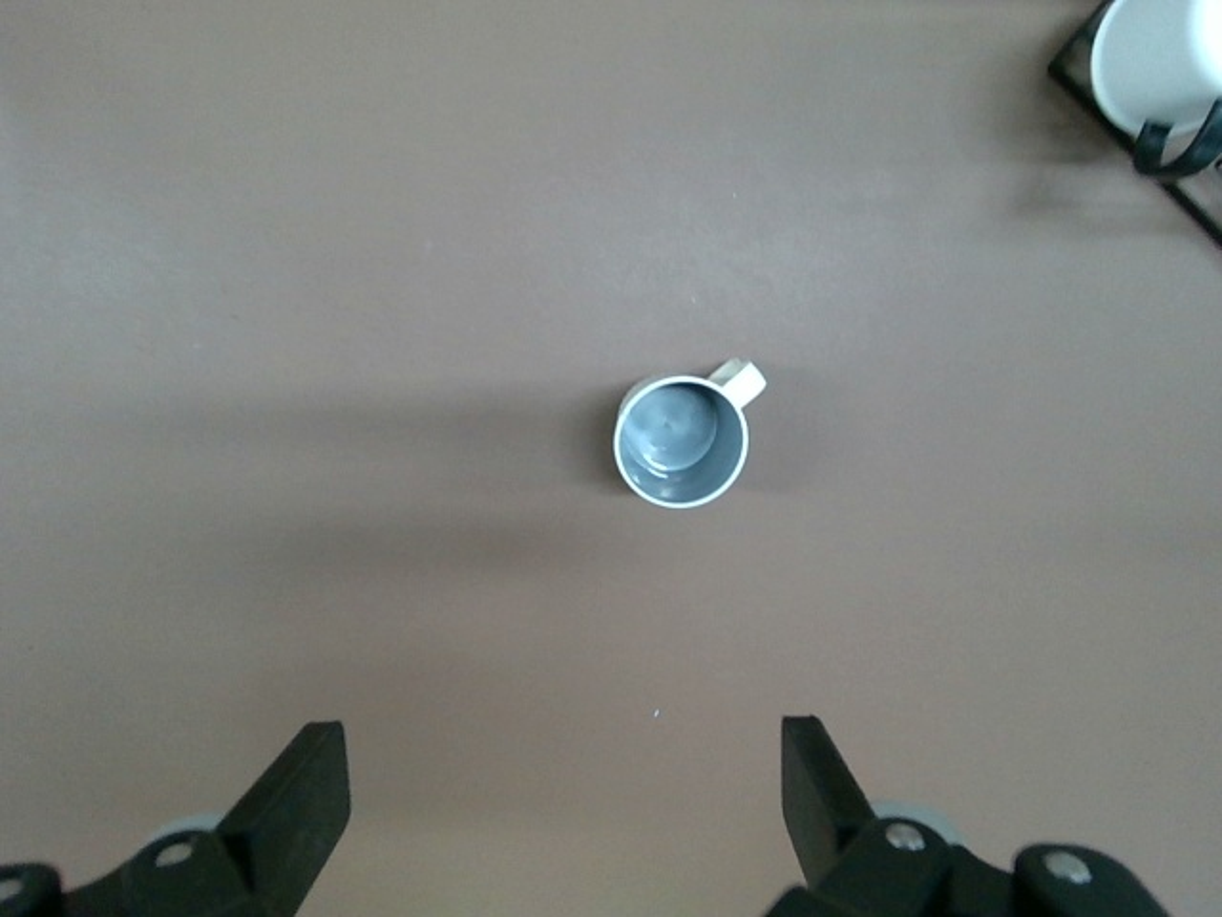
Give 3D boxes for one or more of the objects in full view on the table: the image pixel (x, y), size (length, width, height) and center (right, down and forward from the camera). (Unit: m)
- white mug: [678, 440]; [0.110, 0.084, 0.072]; [0.057, -0.017, 0.519] m

